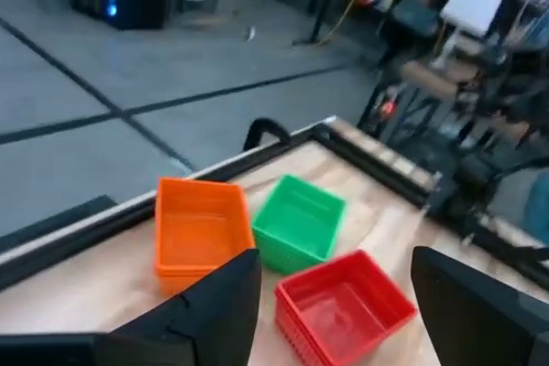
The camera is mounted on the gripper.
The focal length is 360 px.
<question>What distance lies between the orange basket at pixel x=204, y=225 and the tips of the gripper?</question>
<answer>Something like 17.0 in.</answer>
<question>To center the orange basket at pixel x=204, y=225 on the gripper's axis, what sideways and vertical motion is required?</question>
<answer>It's 6.1 in left and 6.0 in down.</answer>
